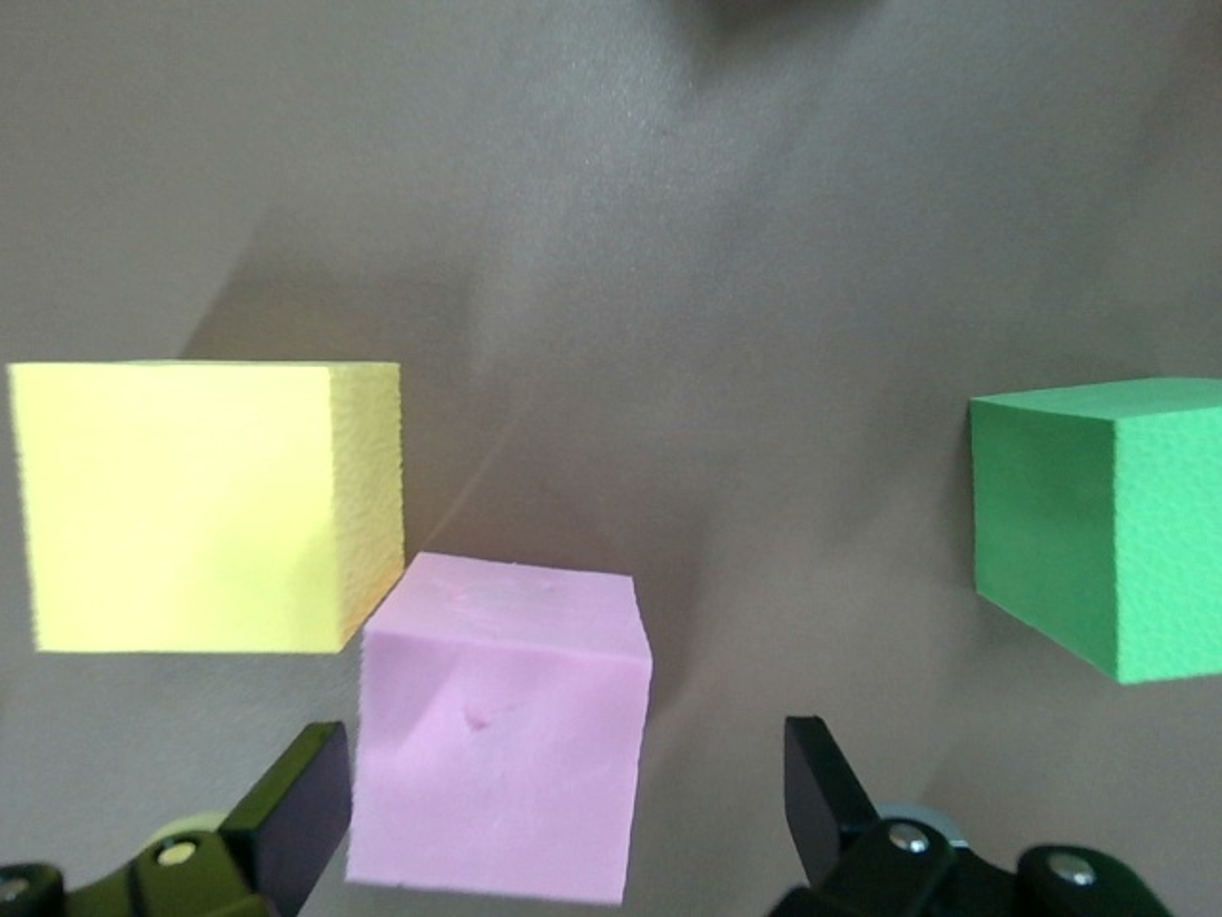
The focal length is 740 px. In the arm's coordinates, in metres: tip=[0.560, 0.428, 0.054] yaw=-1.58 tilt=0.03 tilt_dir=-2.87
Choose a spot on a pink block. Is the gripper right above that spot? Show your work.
Pink block: pixel (503, 669)
Going straight down, the gripper lands at: (566, 730)
Error right in the image ≈ -0.012 m
Error up in the image ≈ 0.017 m
Image right, in the arm's axes = (cos(yaw), sin(yaw)) = (cos(-1.58), sin(-1.58)) = (-0.009, -1.000)
Image up, in the arm's axes = (-sin(yaw), cos(yaw)) = (1.000, -0.009)
Move = error right × image right + error up × image up = -0.012 × (-0.009, -1.000) + 0.017 × (1.000, -0.009) = (0.017, 0.012) m
Goal = tip + move = (0.560, 0.428) + (0.017, 0.012) = (0.577, 0.440) m
Distance to move = √(0.017² + 0.012²) = 0.021 m
Lined up (within 0.02 m)? 0.021 ≥ 0.02, so no
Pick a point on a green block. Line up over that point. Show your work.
Green block: pixel (1096, 476)
Going straight down, the gripper lands at: (566, 730)
Error right in the image ≈ 0.117 m
Error up in the image ≈ 0.055 m
Image right, in the arm's axes = (cos(yaw), sin(yaw)) = (cos(-1.58), sin(-1.58)) = (-0.009, -1.000)
Image up, in the arm's axes = (-sin(yaw), cos(yaw)) = (1.000, -0.009)
Move = error right × image right + error up × image up = 0.117 × (-0.009, -1.000) + 0.055 × (1.000, -0.009) = (0.054, -0.117) m
Goal = tip + move = (0.560, 0.428) + (0.054, -0.117) = (0.614, 0.311) m
Distance to move = √(0.054² + (-0.117)²) = 0.129 m
Lined up before moving (within 0.02 m)? 0.129 ≥ 0.02, so no
